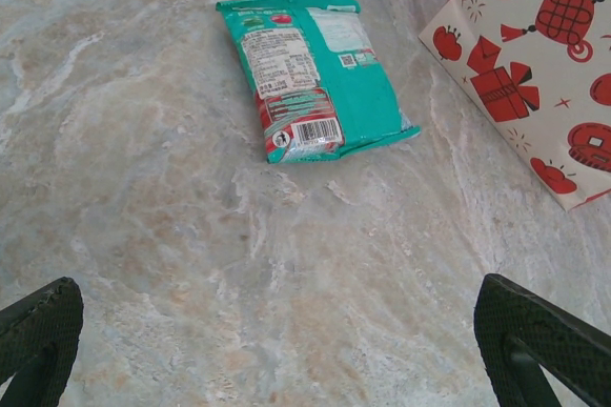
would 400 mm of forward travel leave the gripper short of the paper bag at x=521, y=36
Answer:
no
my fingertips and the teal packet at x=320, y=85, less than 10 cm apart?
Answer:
no
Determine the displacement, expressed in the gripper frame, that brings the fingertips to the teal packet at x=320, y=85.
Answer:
32 mm right, 21 mm down and 226 mm forward
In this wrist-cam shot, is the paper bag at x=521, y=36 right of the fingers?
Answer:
yes
